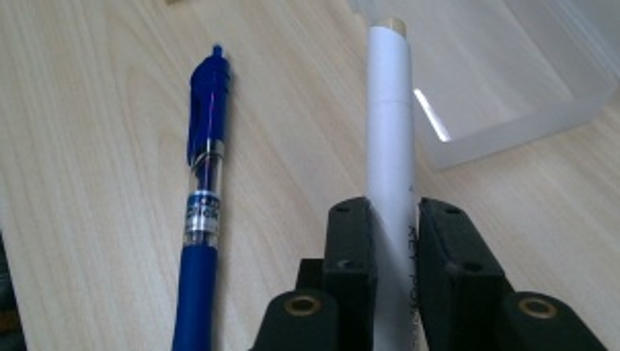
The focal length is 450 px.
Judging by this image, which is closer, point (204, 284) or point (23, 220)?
point (204, 284)

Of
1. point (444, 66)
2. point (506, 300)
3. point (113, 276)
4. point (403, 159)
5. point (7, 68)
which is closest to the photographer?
point (506, 300)

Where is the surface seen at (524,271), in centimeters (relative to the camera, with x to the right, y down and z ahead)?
(7.2, 3.3, 14.3)

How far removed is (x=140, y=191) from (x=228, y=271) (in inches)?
2.00

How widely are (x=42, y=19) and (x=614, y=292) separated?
278mm

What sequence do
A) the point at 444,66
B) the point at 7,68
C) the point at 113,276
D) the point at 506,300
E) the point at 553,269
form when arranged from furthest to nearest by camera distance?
the point at 7,68 > the point at 444,66 > the point at 113,276 > the point at 553,269 > the point at 506,300

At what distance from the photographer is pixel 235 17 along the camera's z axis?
22.2 cm

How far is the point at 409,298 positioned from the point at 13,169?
7.04 inches

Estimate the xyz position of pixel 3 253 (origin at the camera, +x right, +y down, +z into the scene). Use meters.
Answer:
(-0.181, 0.047, 0.277)

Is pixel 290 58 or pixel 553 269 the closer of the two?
pixel 553 269

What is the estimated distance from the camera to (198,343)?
139 mm

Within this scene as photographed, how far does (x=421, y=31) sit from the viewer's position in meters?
0.203

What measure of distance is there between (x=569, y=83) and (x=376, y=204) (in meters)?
0.137

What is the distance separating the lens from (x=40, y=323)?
158 millimetres

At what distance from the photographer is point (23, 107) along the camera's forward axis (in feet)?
0.684

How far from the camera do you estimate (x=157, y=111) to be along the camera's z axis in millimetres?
198

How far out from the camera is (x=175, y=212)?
173 mm

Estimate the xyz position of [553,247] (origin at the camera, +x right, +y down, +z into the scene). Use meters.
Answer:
(0.084, 0.025, 0.146)

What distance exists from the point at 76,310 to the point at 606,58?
0.689 ft

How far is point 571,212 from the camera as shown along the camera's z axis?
151 millimetres

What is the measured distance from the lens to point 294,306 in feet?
0.222

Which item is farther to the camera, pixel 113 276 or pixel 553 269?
pixel 113 276
